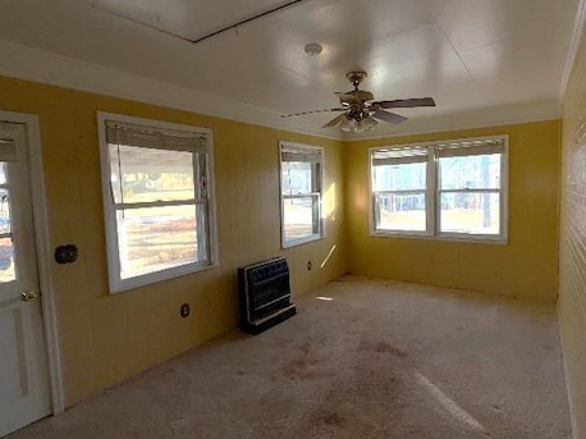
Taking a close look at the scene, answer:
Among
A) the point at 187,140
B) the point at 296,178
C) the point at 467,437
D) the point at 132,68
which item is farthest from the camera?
the point at 296,178

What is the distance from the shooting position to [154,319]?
10.3 ft

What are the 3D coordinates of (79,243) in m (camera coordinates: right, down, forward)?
(-1.50, 0.16, 2.70)

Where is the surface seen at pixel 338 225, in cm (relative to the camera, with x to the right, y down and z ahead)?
(75, 9, 549)

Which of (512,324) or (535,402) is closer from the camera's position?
(535,402)

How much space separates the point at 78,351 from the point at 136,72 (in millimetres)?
2112

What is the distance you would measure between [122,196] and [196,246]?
86 centimetres

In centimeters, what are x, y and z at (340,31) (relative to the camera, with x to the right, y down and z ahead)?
(29, -112, 200)

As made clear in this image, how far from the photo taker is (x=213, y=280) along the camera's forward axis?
3.61 meters

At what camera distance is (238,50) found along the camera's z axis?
2340mm

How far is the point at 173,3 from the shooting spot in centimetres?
177

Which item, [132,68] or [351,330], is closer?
[132,68]

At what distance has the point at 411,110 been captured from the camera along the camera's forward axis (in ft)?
13.2

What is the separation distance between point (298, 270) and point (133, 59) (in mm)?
3062

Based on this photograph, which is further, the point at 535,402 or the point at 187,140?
the point at 187,140

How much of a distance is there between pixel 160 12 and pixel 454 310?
154 inches

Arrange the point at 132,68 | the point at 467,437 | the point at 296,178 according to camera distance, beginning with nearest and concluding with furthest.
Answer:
the point at 467,437, the point at 132,68, the point at 296,178

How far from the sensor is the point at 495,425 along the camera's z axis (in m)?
2.04

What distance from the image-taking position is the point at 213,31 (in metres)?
2.07

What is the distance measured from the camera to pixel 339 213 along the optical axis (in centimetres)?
551

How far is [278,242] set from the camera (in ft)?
14.2

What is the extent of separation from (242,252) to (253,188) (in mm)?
724

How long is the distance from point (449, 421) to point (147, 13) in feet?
9.58
